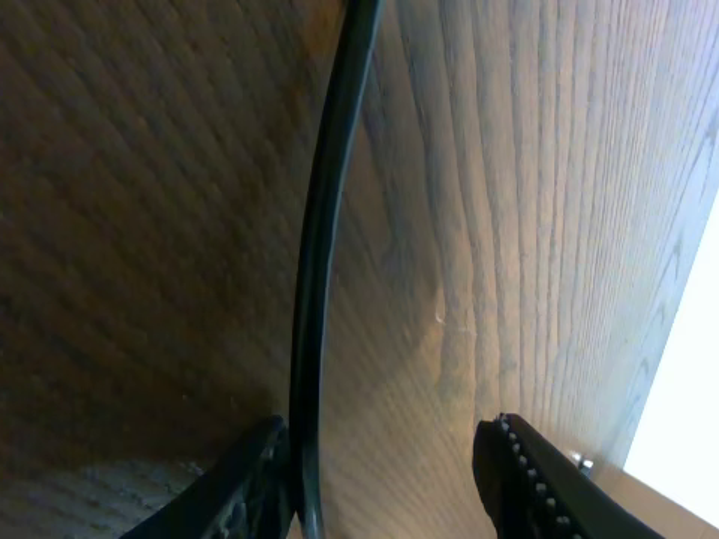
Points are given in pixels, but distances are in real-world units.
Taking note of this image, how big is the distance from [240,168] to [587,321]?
0.759ft

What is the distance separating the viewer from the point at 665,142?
0.222 m

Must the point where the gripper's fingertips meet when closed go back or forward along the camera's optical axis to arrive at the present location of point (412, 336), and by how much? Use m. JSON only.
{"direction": "forward", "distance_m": 0.028}

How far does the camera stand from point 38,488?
0.067 meters

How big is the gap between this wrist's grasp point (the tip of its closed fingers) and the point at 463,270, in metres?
0.053

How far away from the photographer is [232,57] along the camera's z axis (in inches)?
2.44

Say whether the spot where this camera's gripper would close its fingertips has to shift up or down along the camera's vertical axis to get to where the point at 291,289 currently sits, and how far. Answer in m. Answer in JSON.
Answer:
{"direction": "up", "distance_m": 0.030}

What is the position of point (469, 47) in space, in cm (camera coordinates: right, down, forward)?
(2.2, -4.3, 9.4)

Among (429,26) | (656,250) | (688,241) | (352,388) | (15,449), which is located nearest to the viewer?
(15,449)

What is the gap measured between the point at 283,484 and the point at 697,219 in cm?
42.9

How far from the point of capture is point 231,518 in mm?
62

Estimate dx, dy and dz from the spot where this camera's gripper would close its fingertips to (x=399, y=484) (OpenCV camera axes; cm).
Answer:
(0.8, 3.5, 6.0)

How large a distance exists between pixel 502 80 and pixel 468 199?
2.8 centimetres

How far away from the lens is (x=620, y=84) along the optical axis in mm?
155

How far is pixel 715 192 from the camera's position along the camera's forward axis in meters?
0.397

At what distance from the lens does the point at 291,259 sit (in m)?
0.083

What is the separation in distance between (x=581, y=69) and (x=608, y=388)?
1.120 ft

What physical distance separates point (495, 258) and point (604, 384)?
0.958 ft

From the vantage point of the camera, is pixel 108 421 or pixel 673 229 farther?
pixel 673 229

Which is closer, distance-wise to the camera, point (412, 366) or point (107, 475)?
point (107, 475)

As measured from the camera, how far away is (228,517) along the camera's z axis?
62mm

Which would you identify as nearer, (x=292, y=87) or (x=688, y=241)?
(x=292, y=87)

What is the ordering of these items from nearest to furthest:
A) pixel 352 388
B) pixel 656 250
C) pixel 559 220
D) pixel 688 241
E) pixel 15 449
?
pixel 15 449 → pixel 352 388 → pixel 559 220 → pixel 656 250 → pixel 688 241

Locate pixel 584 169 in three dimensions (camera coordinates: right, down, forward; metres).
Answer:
(0.078, -0.034, 0.162)

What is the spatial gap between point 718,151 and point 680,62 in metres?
0.191

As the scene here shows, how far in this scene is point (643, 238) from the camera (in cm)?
26.8

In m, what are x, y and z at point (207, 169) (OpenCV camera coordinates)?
(-0.020, -0.013, 0.066)
